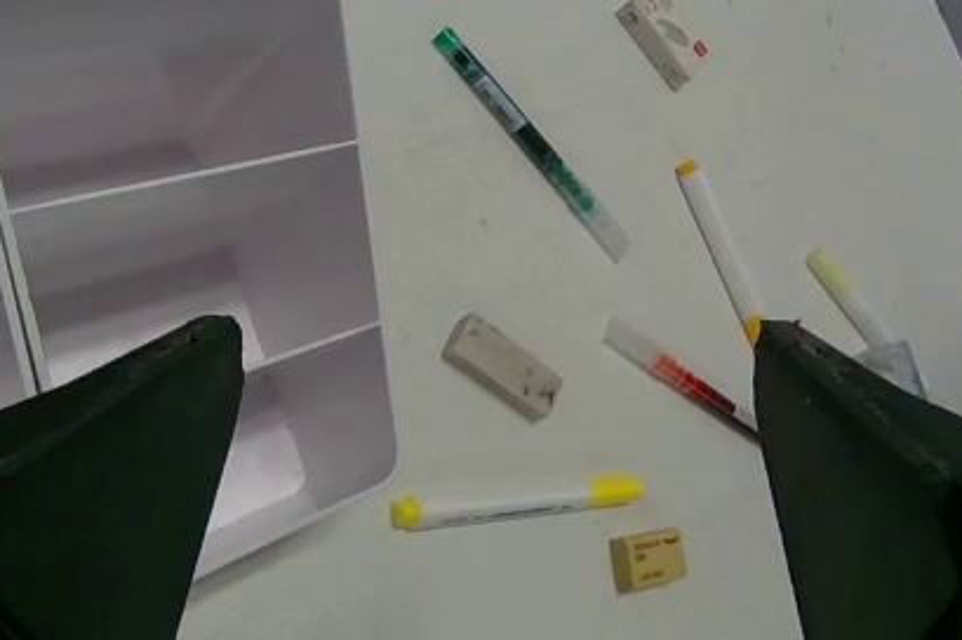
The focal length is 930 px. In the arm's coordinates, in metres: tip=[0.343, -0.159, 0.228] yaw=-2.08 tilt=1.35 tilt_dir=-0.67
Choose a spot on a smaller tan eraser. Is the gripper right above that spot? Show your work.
Smaller tan eraser: pixel (478, 349)
Going straight down, the gripper lands at: (143, 489)
Offset right in the image ≈ 0.122 m
Offset up in the image ≈ 0.068 m
Image right, in the arm's axes = (cos(yaw), sin(yaw)) = (cos(-2.08), sin(-2.08)) = (-0.487, -0.873)
Image up, in the arm's axes = (-sin(yaw), cos(yaw)) = (0.873, -0.487)
Move = offset right × image right + offset up × image up = 0.122 × (-0.487, -0.873) + 0.068 × (0.873, -0.487) = (0.000, -0.140) m
Goal = tip + move = (0.343, -0.159) + (0.000, -0.140) = (0.343, -0.299) m
Distance to move = √(0.000² + (-0.140)²) = 0.140 m
Lined up (within 0.02 m)? 0.140 ≥ 0.02, so no
